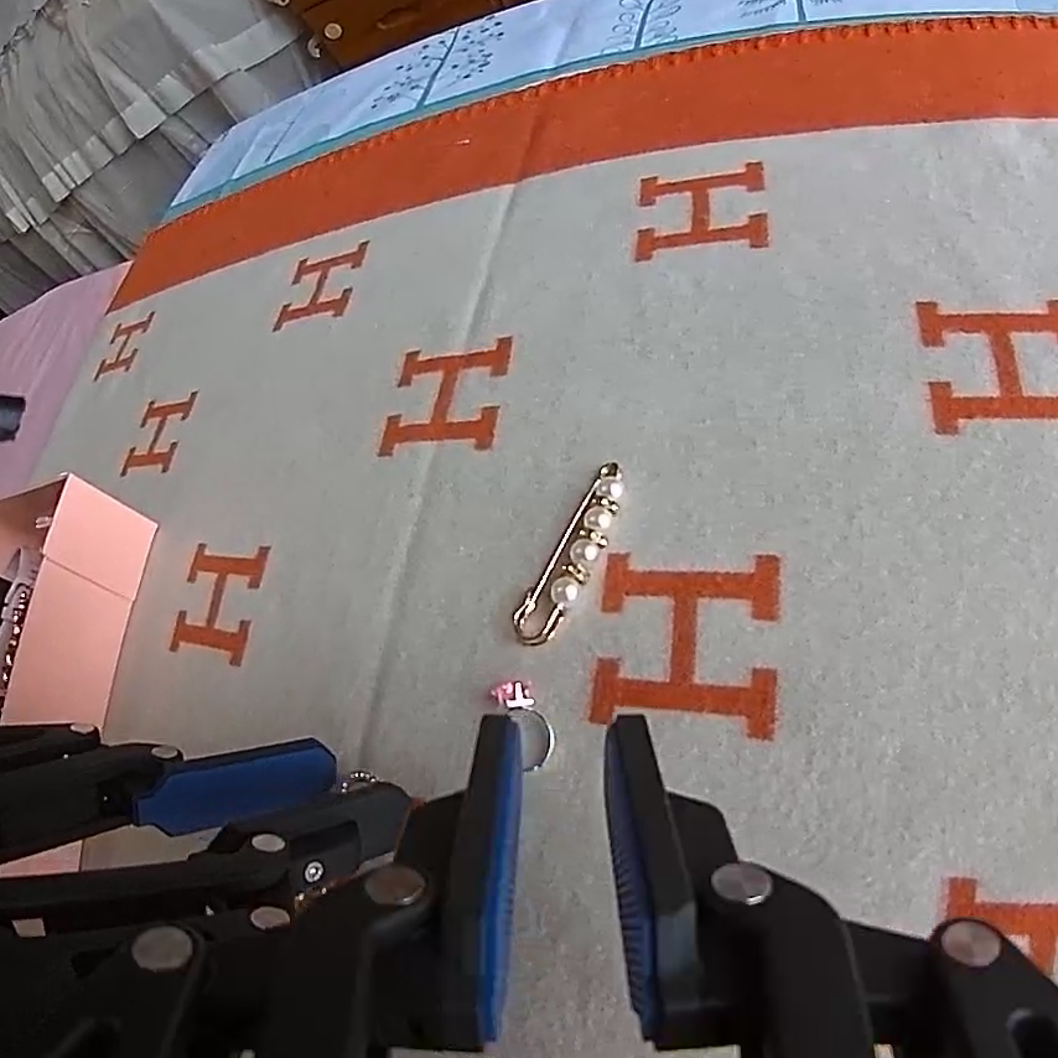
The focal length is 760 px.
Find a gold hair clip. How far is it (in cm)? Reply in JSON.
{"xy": [584, 544], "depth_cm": 19.7}
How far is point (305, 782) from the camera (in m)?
0.19
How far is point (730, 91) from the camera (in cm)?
25.8
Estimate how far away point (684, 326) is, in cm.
21.7
